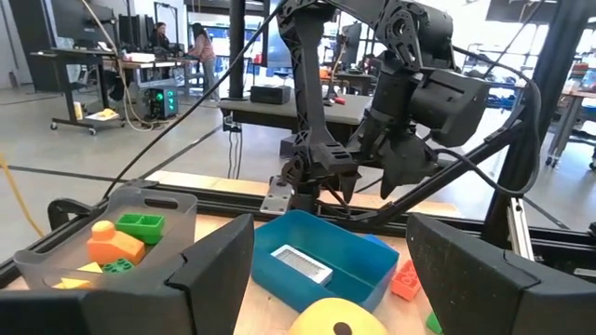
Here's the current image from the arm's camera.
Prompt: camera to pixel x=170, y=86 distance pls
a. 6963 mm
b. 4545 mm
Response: b.

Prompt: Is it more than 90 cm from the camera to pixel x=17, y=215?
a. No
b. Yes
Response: b.

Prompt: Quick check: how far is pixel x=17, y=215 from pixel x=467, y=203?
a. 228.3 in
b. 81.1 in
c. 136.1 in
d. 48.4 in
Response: c.

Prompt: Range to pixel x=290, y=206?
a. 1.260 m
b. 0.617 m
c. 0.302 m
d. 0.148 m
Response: b.

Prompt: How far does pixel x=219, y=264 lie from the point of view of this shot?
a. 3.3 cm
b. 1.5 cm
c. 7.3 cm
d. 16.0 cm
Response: c.

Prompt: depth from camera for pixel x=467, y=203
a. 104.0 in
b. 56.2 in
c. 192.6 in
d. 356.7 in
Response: a.

